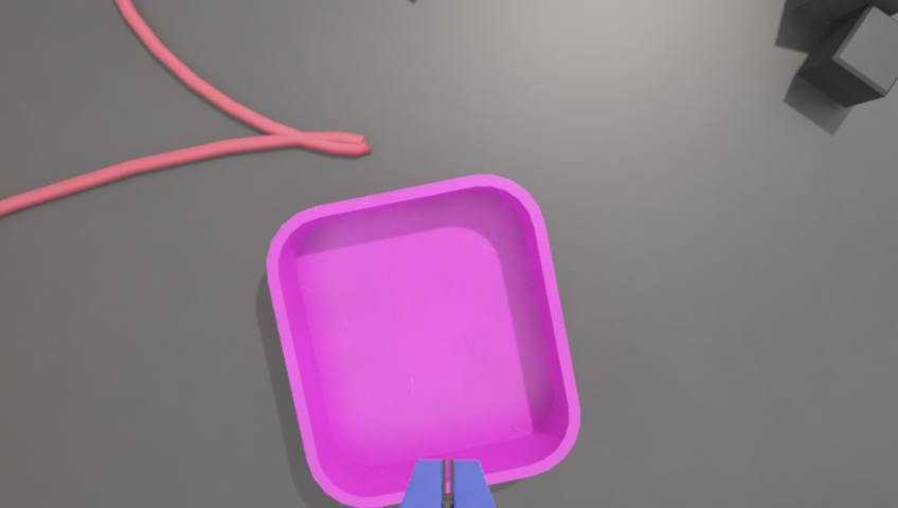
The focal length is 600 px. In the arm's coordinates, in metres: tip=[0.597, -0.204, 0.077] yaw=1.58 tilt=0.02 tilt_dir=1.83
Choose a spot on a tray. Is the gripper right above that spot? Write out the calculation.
Tray: at (424, 337)
Spot straight below the gripper: (442, 342)
Offset right in the image ≈ -0.008 m
Offset up in the image ≈ 0.003 m
Image right, in the arm's axes = (cos(yaw), sin(yaw)) = (cos(1.58), sin(1.58)) = (-0.009, 1.000)
Image up, in the arm's axes = (-sin(yaw), cos(yaw)) = (-1.000, -0.009)
Move = offset right × image right + offset up × image up = -0.008 × (-0.009, 1.000) + 0.003 × (-1.000, -0.009) = (-0.003, -0.008) m
New position = tip + move = (0.597, -0.204) + (-0.003, -0.008) = (0.594, -0.212) m
Length of the move = √((-0.003)² + (-0.008)²) = 0.009 m
Lined up (within 0.02 m)? 0.009 < 0.02, so yes
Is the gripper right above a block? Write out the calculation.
Block: at (855, 57)
Spot straight below the gripper: (442, 342)
Offset right in the image ≈ 0.166 m
Offset up in the image ≈ 0.121 m
Image right, in the arm's axes = (cos(yaw), sin(yaw)) = (cos(1.58), sin(1.58)) = (-0.009, 1.000)
Image up, in the arm's axes = (-sin(yaw), cos(yaw)) = (-1.000, -0.009)
Move = offset right × image right + offset up × image up = 0.166 × (-0.009, 1.000) + 0.121 × (-1.000, -0.009) = (-0.122, 0.165) m
New position = tip + move = (0.597, -0.204) + (-0.122, 0.165) = (0.475, -0.039) m
Length of the move = √((-0.122)² + 0.165²) = 0.205 m
Lined up (within 0.02 m)? 0.205 ≥ 0.02, so no
